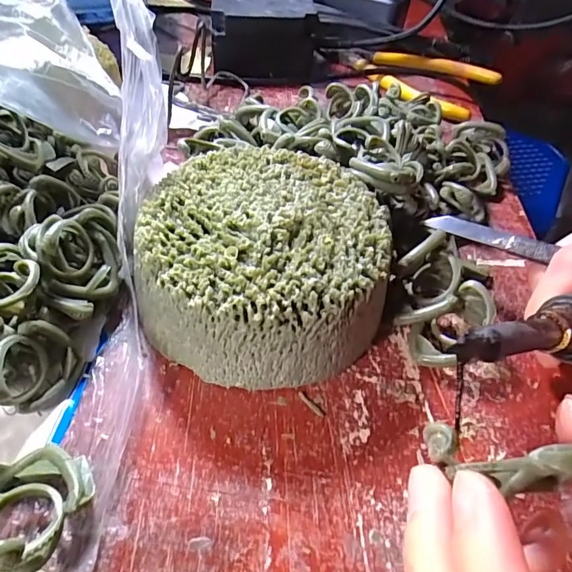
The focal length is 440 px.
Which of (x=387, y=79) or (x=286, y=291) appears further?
(x=387, y=79)

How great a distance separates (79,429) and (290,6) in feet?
1.038

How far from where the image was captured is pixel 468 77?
0.372m

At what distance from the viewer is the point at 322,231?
0.565 ft

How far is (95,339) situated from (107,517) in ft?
0.217

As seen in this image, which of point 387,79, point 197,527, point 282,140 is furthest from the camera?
point 387,79

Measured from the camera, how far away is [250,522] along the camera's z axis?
0.143 meters

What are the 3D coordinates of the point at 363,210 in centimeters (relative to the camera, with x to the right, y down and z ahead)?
(3.2, -3.2, 18.5)

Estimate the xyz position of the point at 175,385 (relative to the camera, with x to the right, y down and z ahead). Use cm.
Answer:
(-4.3, 3.8, 17.1)

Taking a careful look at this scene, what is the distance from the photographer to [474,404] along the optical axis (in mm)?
176

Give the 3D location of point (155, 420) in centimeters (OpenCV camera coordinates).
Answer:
(-4.8, 4.9, 16.1)

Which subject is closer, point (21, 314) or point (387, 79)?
point (21, 314)

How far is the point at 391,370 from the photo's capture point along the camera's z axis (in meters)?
0.184

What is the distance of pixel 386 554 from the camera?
5.57 inches

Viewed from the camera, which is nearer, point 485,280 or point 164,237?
point 164,237

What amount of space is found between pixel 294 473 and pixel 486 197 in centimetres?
19.6

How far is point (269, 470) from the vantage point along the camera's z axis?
0.154 m

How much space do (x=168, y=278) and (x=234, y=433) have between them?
6.0 cm

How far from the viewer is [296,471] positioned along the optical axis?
15.4 centimetres

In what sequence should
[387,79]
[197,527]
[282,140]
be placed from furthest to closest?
[387,79], [282,140], [197,527]

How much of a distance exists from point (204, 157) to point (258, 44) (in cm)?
17.5

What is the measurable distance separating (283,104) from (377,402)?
233 mm

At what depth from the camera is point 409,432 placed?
0.547ft
